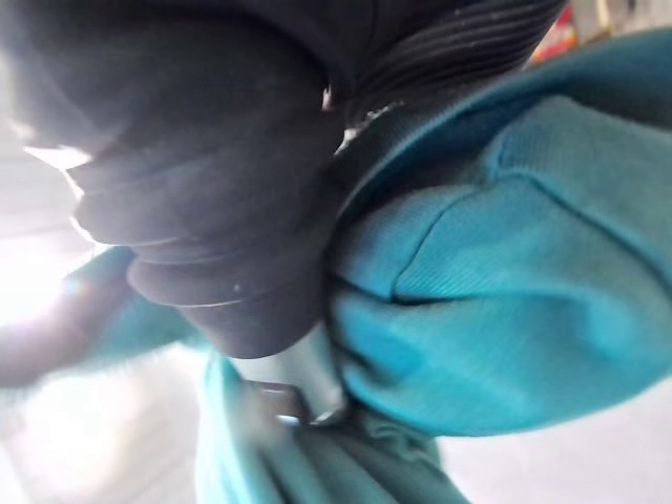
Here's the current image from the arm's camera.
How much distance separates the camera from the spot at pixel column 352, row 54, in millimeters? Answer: Approximately 64 millimeters.
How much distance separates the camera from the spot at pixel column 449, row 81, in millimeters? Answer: Approximately 100 millimeters.
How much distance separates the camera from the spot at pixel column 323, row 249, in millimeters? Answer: Approximately 66 millimeters.
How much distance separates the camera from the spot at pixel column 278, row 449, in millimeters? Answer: Approximately 70 millimeters.
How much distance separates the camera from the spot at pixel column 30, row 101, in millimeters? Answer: Approximately 39 millimeters.
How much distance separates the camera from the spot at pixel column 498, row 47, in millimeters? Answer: Approximately 90 millimeters.
